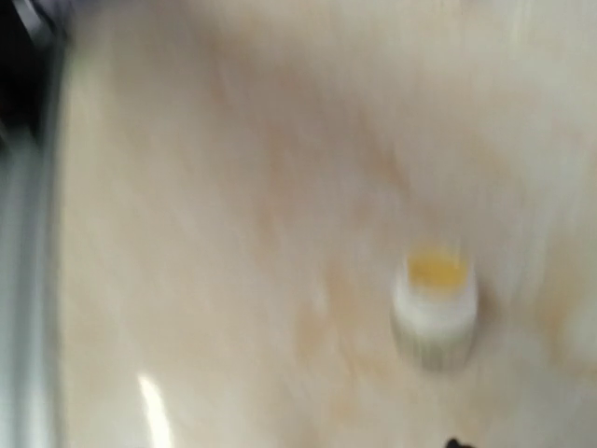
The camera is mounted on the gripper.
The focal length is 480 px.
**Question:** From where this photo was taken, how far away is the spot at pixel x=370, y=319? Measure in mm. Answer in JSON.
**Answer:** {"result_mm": 196}

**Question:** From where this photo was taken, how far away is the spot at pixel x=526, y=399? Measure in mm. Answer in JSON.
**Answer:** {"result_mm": 161}

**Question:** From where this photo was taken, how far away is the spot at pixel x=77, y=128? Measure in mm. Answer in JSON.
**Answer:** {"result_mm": 345}

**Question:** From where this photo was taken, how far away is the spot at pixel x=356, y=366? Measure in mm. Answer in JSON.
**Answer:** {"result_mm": 182}

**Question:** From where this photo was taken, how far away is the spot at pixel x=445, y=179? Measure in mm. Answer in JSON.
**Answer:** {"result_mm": 248}

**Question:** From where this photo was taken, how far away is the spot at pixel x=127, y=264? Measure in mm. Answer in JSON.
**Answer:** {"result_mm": 239}

